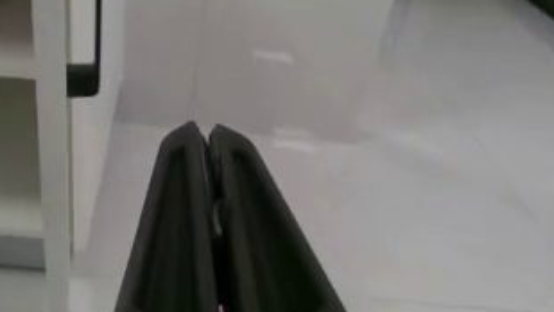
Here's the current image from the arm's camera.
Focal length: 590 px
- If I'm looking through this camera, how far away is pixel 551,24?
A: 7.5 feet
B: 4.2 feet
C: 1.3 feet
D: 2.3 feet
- A
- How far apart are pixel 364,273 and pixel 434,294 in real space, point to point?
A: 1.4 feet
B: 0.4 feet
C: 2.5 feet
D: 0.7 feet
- B
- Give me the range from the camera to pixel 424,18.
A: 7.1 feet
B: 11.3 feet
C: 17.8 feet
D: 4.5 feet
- A
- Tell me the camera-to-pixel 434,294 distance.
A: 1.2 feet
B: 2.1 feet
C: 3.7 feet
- C
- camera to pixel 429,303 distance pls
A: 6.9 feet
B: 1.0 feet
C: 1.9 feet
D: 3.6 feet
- D
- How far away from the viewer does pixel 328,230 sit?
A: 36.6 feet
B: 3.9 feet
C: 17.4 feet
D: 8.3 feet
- B
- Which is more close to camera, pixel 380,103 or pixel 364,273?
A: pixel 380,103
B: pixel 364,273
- B
